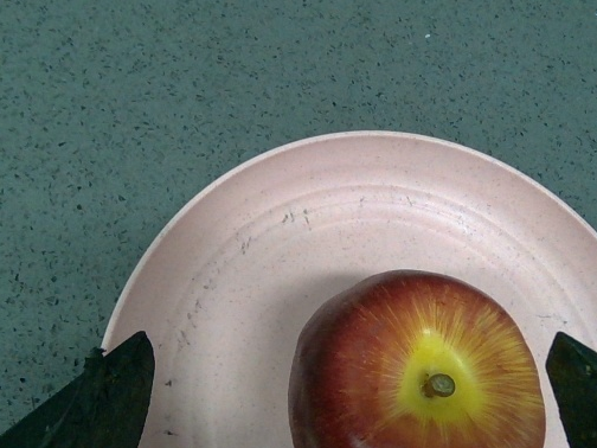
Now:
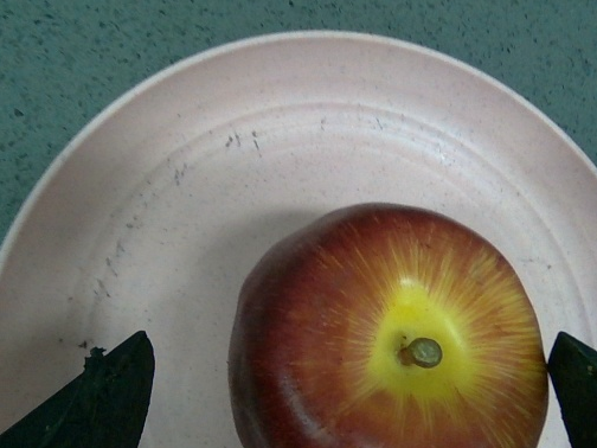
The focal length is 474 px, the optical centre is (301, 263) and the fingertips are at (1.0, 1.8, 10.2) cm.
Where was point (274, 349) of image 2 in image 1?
[327, 380]
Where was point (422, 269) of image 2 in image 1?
[439, 321]
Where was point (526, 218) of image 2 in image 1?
[541, 279]
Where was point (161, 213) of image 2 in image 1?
[231, 277]
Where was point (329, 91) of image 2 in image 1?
[367, 176]
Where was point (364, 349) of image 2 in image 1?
[395, 382]
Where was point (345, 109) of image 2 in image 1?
[380, 190]
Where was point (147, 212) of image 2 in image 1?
[220, 276]
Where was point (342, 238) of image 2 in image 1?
[377, 298]
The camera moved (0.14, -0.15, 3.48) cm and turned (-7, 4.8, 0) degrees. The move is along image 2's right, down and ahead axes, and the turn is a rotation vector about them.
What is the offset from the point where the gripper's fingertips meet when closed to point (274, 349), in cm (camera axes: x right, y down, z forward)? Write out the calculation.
Same point in image 1: (327, 380)
Lens distortion: small
Without the rotation = (327, 380) rotated by (7, -4.8, 0) degrees = (287, 320)
Disparity in y = 320 − 349 = -29 px
Pixels from centre = 320 − 263 = 57 px
Depth = (focal length × move down − pixels from centre × move ahead) ÷ disparity = (474 × (-0.15) − 57 × 3.48) ÷ (-29) = (-71.1 − 198.36) ÷ (-29) = -269.46 ÷ (-29) = 9.3 cm
Right of the camera = (x − centre x) × depth ÷ focal length = (274 − 301) × 9.3 ÷ 474 = -0.5 cm
Down from the camera = (y − centre y) × depth ÷ focal length = (349 − 263) × 9.3 ÷ 474 = 1.7 cm
From the fingertips = (right, down, depth) − fingertips = (-0.5, 1.7, 9.3) − (1.0, 1.8, 10.2) = (-1.5, -0.1, -0.9) cm
Would the fingertips close on that exact spot? yes
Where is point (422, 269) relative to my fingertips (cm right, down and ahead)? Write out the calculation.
Same point in image 1: (439, 321)
Lens distortion: small
Without the rotation = (439, 321) rotated by (7, -4.8, 0) degrees = (396, 262)
Disparity in x = 396 − 422 = -26 px
Pixels from centre = 396 − 301 = 95 px
Depth = (focal length × move right − pixels from centre × move ahead) ÷ disparity = (474 × 0.14 − 95 × 3.48) ÷ (-26) = (66.36 − 330.6) ÷ (-26) = -264.24 ÷ (-26) = 10.2 cm
Right of the camera = (x − centre x) × depth ÷ focal length = (422 − 301) × 10.2 ÷ 474 = 2.6 cm
Down from the camera = (y − centre y) × depth ÷ focal length = (269 − 263) × 10.2 ÷ 474 = 0.1 cm
From the fingertips = (right, down, depth) − fingertips = (2.6, 0.1, 10.2) − (1.0, 1.8, 10.2) = (1.6, -1.7, 0.0) cm
Would the fingertips close on that exact spot? maybe
